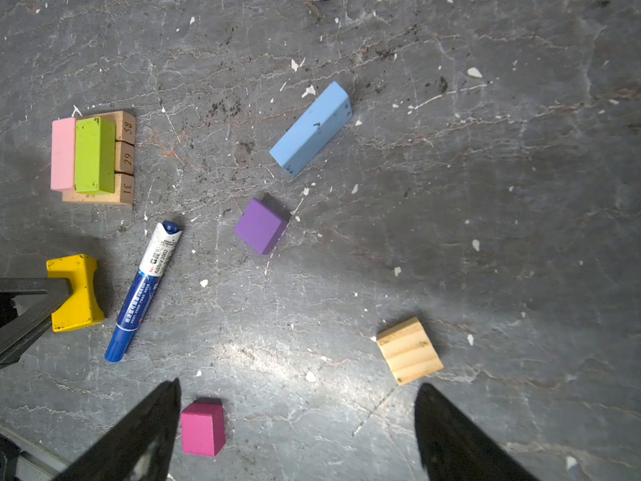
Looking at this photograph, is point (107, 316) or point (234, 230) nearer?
point (234, 230)

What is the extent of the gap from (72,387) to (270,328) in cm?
22.8

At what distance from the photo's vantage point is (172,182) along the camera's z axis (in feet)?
0.76

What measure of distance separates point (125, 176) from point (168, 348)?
152 millimetres

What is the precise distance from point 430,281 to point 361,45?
16.7 cm

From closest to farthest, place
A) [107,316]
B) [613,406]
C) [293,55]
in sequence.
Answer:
[613,406] < [293,55] < [107,316]

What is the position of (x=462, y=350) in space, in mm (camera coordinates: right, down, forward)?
(90, 67, 181)

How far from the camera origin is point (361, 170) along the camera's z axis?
198mm

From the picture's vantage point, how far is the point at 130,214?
24.0 cm

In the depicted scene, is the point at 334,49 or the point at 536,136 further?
the point at 334,49

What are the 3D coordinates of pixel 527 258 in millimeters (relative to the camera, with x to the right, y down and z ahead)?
(126, 10, 176)

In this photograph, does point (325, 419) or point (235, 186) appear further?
point (235, 186)

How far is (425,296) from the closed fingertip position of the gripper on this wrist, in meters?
0.12

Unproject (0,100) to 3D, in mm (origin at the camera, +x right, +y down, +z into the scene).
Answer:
(-380, -157, 286)

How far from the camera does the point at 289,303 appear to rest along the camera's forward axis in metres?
0.21

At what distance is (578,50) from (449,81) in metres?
0.07

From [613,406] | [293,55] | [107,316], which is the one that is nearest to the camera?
[613,406]

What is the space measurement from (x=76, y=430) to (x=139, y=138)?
0.917 feet

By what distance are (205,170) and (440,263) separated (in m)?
0.20

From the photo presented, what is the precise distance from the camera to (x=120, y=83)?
0.25m

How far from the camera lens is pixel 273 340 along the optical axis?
0.682 ft

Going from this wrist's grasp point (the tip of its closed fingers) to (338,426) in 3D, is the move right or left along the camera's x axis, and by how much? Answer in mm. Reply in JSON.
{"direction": "right", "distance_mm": 22}

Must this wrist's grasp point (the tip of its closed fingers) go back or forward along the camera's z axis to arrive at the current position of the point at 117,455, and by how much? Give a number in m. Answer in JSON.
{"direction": "back", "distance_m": 0.038}

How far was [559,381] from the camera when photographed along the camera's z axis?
17.1cm

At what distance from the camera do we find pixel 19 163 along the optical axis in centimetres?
27.6

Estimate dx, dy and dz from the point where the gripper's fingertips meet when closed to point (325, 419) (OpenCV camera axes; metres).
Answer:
(0.012, 0.073, 0.104)

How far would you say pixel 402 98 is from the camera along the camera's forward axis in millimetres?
194
